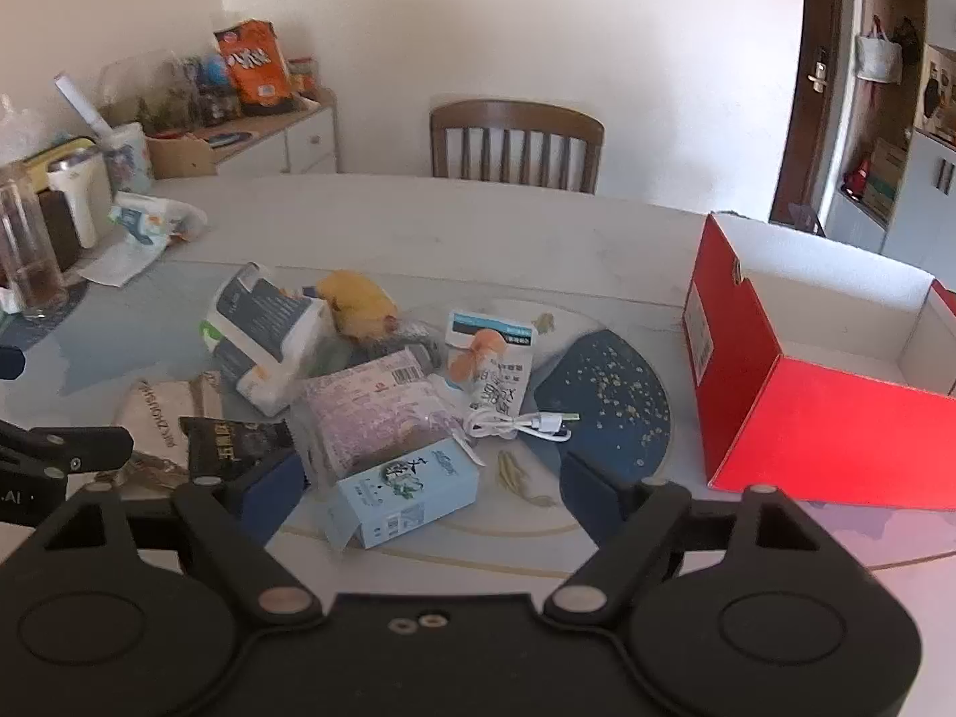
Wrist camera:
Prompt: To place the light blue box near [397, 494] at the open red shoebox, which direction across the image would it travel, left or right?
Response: right

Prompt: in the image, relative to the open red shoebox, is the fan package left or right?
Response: left

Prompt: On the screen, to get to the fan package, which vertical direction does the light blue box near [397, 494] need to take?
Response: up

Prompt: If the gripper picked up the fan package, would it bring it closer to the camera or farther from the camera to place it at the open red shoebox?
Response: closer

